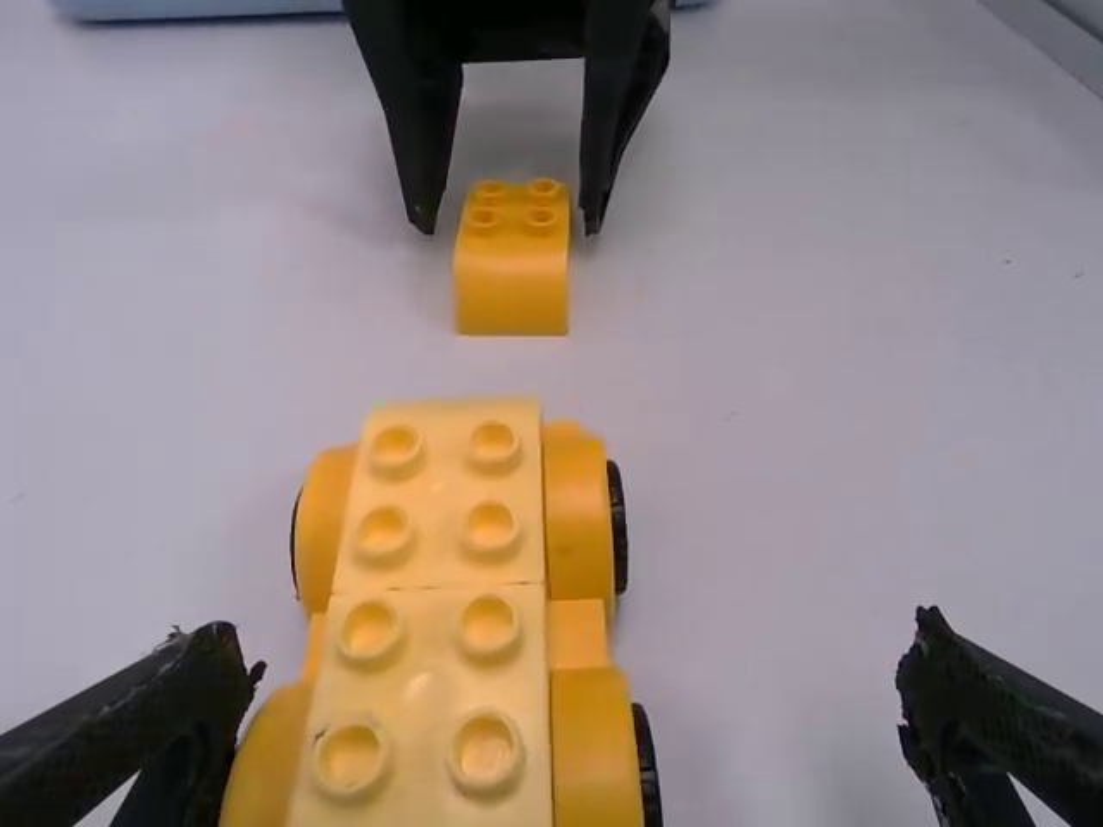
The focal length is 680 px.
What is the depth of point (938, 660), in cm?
8.7
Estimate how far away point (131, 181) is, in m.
0.255
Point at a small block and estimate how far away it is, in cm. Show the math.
Location: (512, 274)
Edges: (454, 257), (567, 257)
Span in the image = 567 - 454 = 113 px
True span ≈ 3.1 cm
Depth = focal length × true span / span in the image = 680 × 3.1 / 113 = 18.7 cm
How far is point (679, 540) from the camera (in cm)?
14.8
